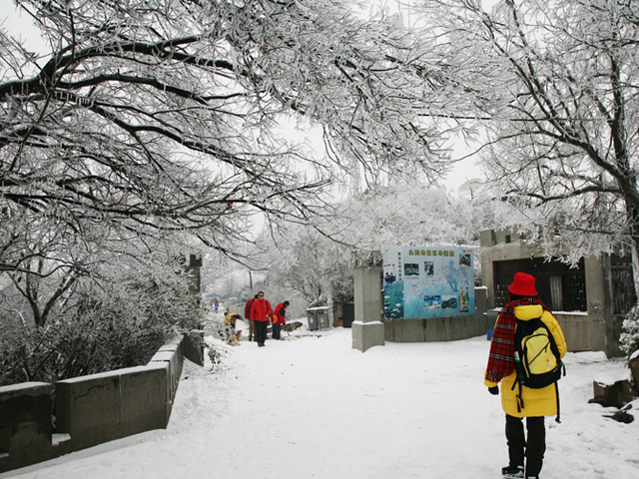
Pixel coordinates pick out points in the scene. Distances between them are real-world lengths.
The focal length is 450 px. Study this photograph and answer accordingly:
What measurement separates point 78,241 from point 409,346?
906cm

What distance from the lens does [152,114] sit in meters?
4.78

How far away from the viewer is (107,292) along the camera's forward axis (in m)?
6.08

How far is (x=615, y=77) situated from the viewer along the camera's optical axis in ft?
22.4

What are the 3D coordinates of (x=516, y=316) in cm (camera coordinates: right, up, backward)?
(171, -67, -386)

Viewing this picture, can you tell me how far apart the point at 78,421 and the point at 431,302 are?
9.99 m

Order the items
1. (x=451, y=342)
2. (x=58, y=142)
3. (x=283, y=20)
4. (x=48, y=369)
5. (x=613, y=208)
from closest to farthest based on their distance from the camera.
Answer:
(x=283, y=20) < (x=58, y=142) < (x=48, y=369) < (x=613, y=208) < (x=451, y=342)

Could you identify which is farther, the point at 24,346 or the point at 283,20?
the point at 24,346

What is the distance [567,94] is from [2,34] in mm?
7708

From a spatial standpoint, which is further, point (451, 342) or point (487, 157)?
point (451, 342)

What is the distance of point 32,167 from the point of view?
4489 mm

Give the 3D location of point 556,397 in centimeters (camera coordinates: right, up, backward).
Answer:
(199, -133, -372)

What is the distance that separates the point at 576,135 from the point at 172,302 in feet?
24.4

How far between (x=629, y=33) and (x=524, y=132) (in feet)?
6.69

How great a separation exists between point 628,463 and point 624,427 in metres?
1.21

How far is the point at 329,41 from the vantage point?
345 cm

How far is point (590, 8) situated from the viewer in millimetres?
6120

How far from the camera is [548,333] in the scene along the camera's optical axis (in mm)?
3782

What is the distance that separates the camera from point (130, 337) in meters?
6.72

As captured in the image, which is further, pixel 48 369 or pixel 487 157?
pixel 487 157

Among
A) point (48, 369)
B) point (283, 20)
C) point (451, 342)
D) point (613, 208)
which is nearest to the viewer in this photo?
point (283, 20)

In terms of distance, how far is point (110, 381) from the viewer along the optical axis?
492 centimetres

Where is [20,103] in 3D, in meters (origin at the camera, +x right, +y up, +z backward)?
(-2.68, 1.22, -4.13)
